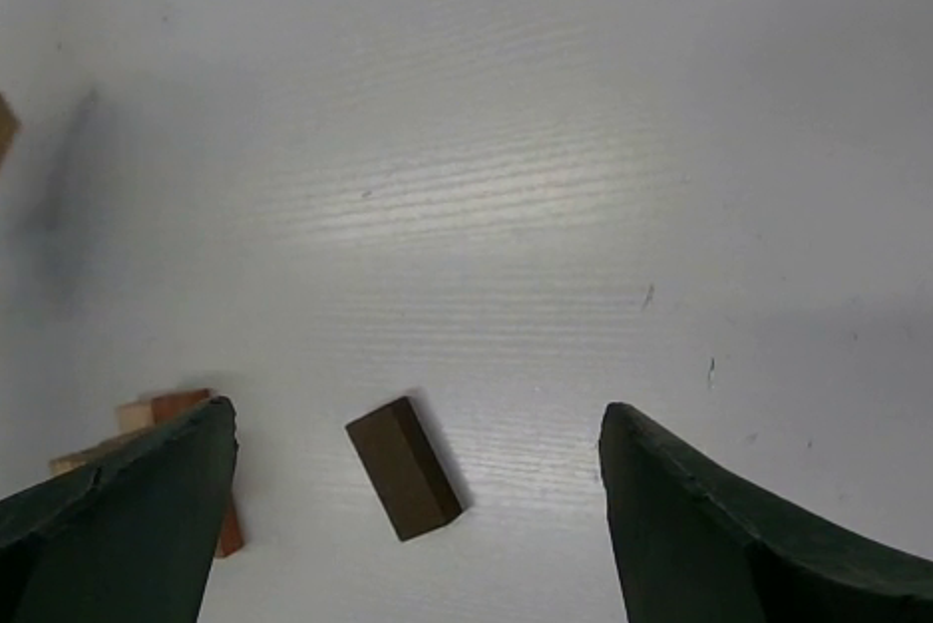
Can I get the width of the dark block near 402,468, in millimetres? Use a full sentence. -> A gripper closing on the dark block near 402,468 needs an opening of about 32mm.
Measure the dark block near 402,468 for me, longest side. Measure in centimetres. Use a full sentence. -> Measured end to end, the dark block near 402,468 is approximately 5.9cm.
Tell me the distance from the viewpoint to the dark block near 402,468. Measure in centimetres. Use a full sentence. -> The distance from the camera to the dark block near 402,468 is 35.1cm.
